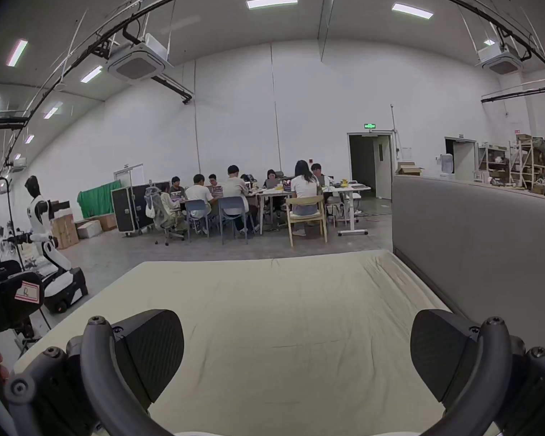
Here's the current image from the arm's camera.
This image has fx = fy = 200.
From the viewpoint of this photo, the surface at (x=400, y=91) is 4.885 m away.
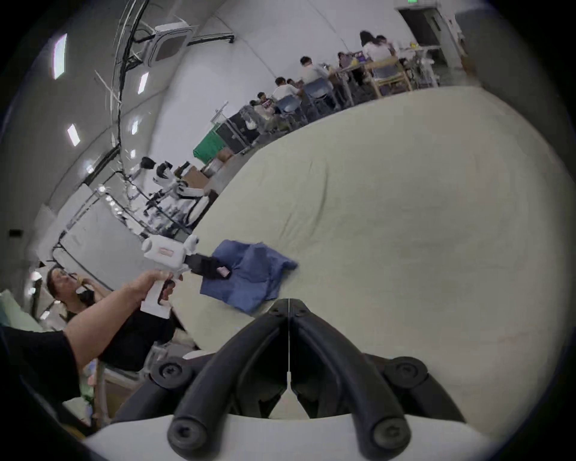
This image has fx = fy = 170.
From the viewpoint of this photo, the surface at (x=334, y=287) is 0.302 m away.
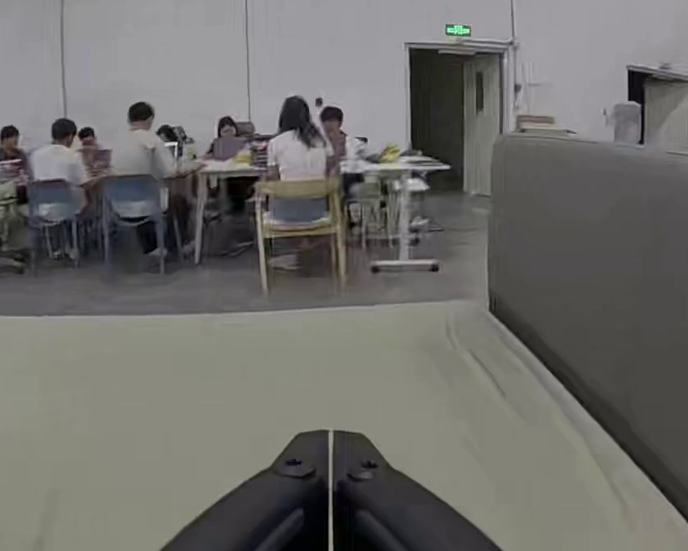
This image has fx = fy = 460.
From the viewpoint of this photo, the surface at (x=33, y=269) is 3.398 m away.
